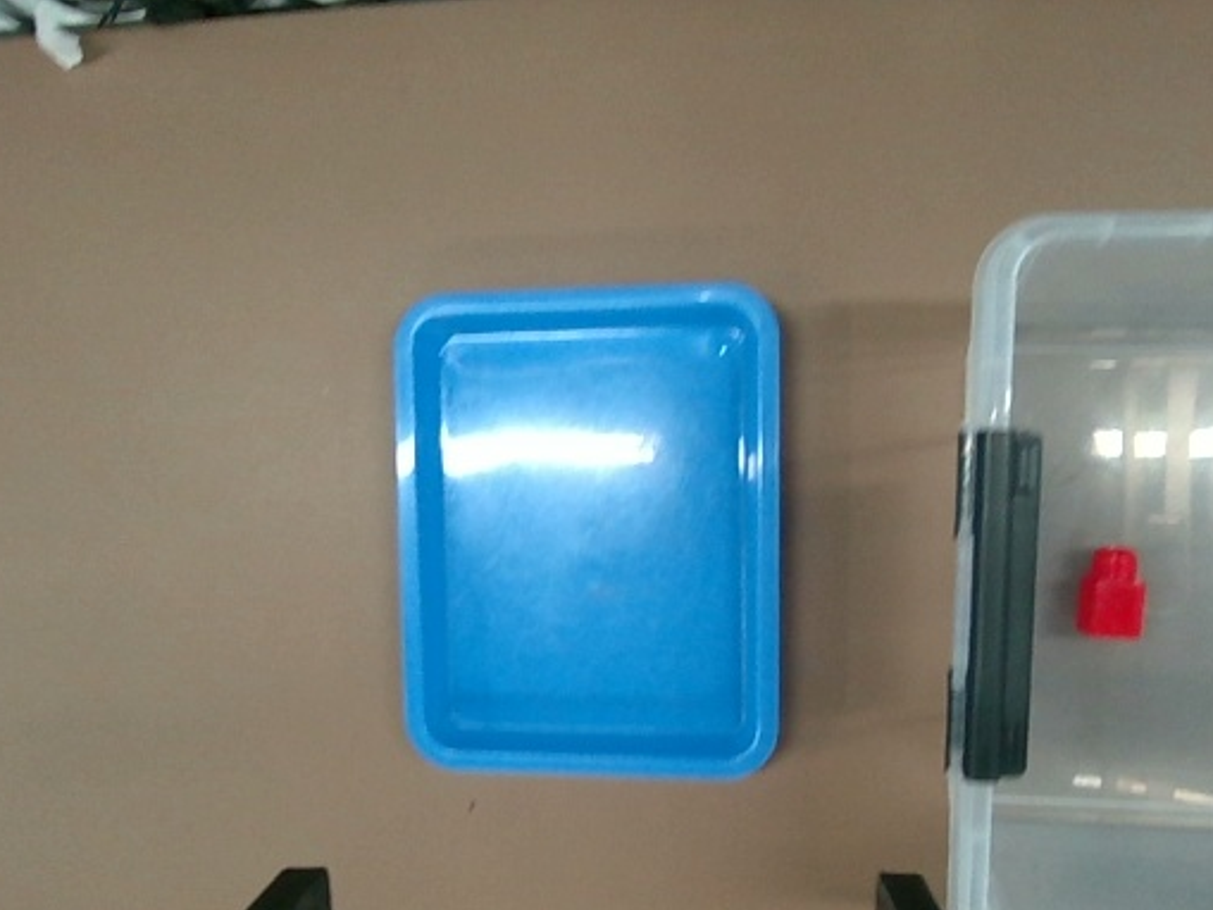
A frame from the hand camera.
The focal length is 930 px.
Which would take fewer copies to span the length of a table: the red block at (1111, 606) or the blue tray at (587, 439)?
The blue tray.
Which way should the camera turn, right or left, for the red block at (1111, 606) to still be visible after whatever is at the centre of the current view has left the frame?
Right.
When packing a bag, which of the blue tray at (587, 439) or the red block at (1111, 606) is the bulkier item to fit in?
The blue tray.
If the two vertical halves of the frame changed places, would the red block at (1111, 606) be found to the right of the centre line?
No.
